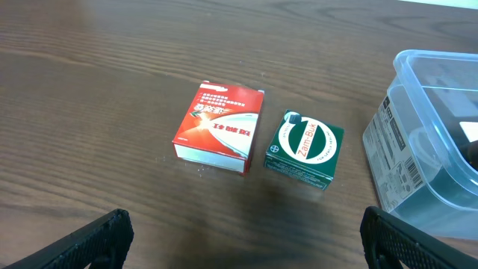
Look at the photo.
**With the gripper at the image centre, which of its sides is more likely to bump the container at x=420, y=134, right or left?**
Right.

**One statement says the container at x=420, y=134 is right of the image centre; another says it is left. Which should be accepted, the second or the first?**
The first.

